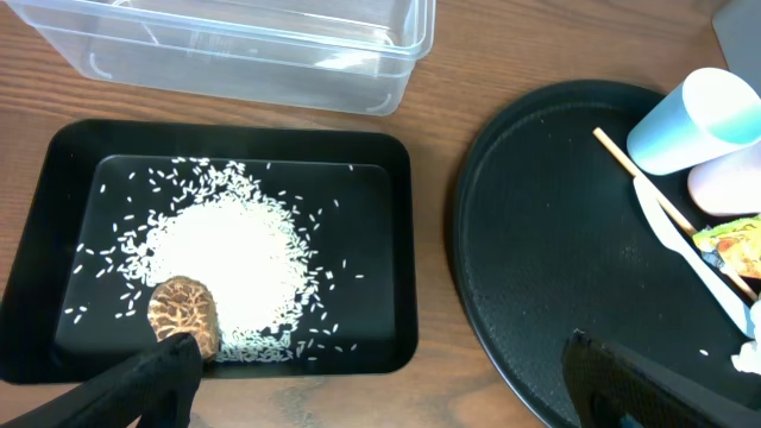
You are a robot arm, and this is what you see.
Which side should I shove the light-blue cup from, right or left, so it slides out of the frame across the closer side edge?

left

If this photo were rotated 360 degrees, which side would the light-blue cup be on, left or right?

right

